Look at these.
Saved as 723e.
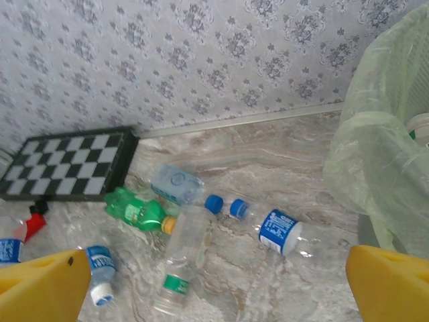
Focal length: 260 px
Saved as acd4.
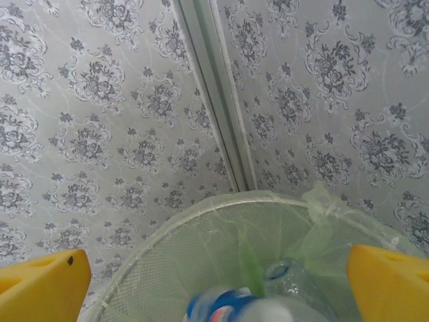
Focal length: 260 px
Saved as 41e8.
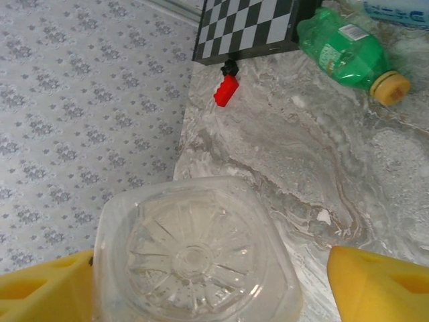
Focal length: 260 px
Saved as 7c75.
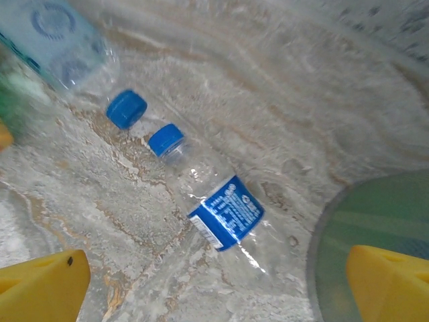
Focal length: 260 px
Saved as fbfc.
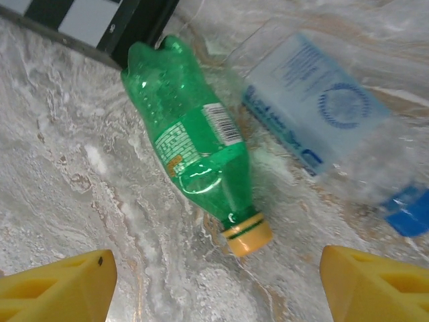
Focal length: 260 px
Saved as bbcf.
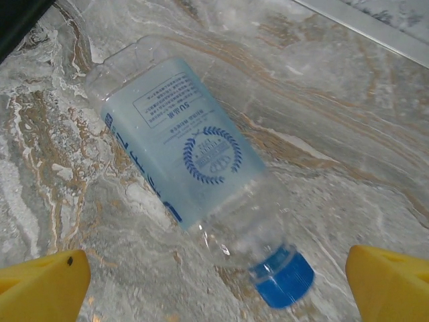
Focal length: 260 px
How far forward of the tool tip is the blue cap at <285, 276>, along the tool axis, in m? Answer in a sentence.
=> The forward distance from the fingertips along the gripper's axis to the blue cap at <285, 276> is 0.027 m.
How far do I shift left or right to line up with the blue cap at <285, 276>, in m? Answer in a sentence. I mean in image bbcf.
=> Centering the tool tip on the blue cap at <285, 276> calls for a sideways translation of 0.035 m to the right.
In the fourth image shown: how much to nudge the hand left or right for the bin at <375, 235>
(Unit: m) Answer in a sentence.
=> Lining my fingers up with the bin at <375, 235> takes a sideways move of 0.130 m to the right.
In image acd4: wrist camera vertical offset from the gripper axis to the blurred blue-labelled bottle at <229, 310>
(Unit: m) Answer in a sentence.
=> In the tool frame, the up-or-down offset from the tool line to the blurred blue-labelled bottle at <229, 310> is 0.143 m down.
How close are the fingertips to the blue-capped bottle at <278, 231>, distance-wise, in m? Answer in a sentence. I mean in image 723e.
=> Distance from the claw tips to the blue-capped bottle at <278, 231> is estimated at 0.300 m.
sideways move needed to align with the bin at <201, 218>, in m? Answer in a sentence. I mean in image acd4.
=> Measured left/right from the fingertips, the bin at <201, 218> sits 0.014 m to the left.
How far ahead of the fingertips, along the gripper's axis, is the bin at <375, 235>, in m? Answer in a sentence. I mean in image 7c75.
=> The bin at <375, 235> lies ahead of the gripper tips, along the gripper axis, by 0.096 m.
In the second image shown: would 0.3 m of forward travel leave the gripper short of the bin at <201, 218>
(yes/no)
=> no
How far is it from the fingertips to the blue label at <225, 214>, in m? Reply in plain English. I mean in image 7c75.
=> Straight-line range from the fingertips to the blue label at <225, 214>: 0.112 m.
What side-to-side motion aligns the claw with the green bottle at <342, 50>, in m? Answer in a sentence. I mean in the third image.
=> For the fingers to line up with the green bottle at <342, 50>, the hand should shift 0.139 m to the right.
